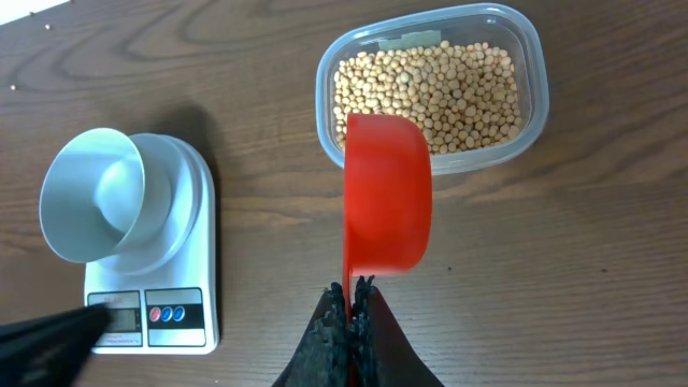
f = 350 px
The range from the camera to the spot at pixel (577, 300) is 26.2 centimetres.
As for the spot at pixel (429, 301) and the spot at pixel (140, 81), the farther away is the spot at pixel (140, 81).
Comparing how far the spot at pixel (285, 305) and the spot at pixel (60, 287) are from the camera, the farther is the spot at pixel (60, 287).
As the crow flies, the spot at pixel (429, 301) to the spot at pixel (577, 300) is 11.0 centimetres.
The estimated depth of the spot at pixel (213, 70) from the camera is 39.7 centimetres.
The spot at pixel (262, 115) is at a depth of 36.8 centimetres.
As the crow flies, the spot at pixel (140, 81) to the spot at pixel (60, 287) is 26.2 centimetres.
The straight-line distance between the spot at pixel (213, 70) and the spot at pixel (262, 115) is 9.1 centimetres.
